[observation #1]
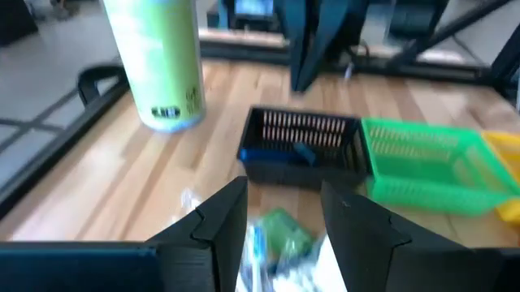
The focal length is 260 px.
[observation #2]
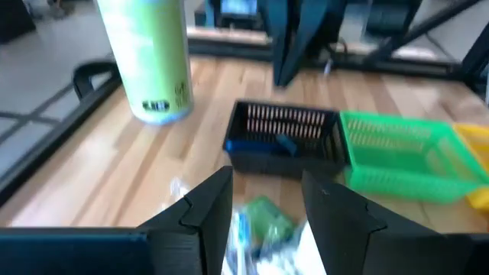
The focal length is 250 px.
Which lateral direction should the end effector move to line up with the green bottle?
Left

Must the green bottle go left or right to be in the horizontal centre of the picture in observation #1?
Right

